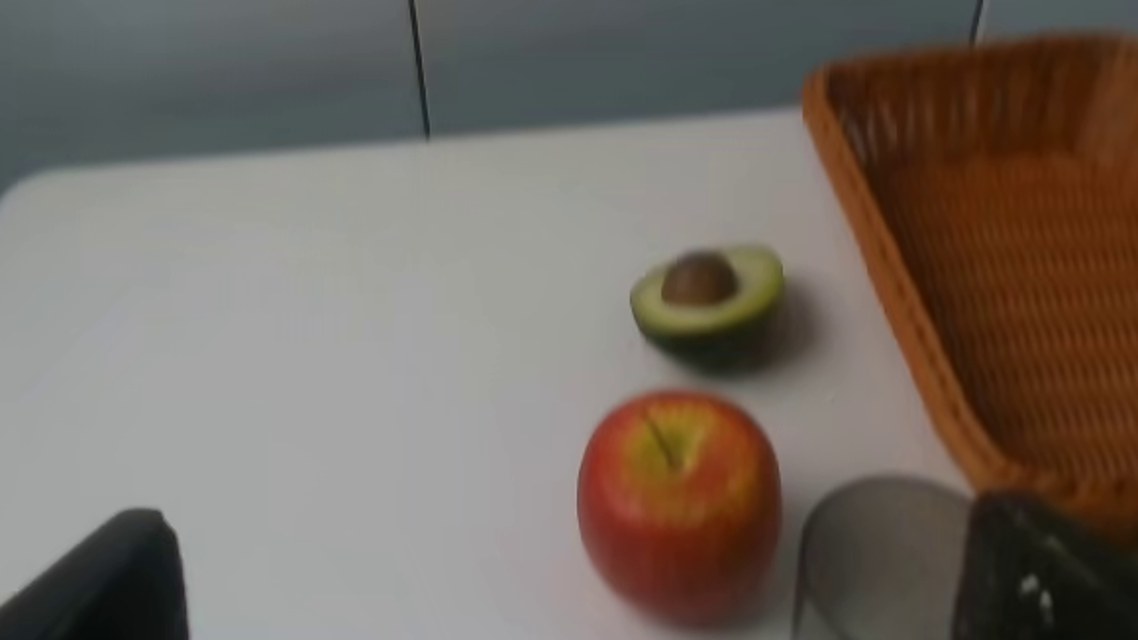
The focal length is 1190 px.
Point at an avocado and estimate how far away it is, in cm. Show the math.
Pixel: (707, 301)
Endpoints: (637, 320), (781, 300)
Apparent span = √((781 - 637)² + (320 - 300)²) = 145 px
True span ≈ 6.6 cm
Depth = focal length · true span / apparent span = 1190 · 6.6 / 145 = 54.2 cm
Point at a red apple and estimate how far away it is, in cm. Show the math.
Pixel: (677, 507)
Endpoints: (678, 391), (678, 623)
Apparent span = 623 - 391 = 232 px
True span ≈ 8.6 cm
Depth = focal length · true span / apparent span = 1190 · 8.6 / 232 = 44.1 cm
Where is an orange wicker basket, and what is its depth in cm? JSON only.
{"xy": [991, 267], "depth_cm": 58.5}
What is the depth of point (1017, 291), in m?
0.572
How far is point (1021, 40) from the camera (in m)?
0.629
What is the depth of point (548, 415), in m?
0.549
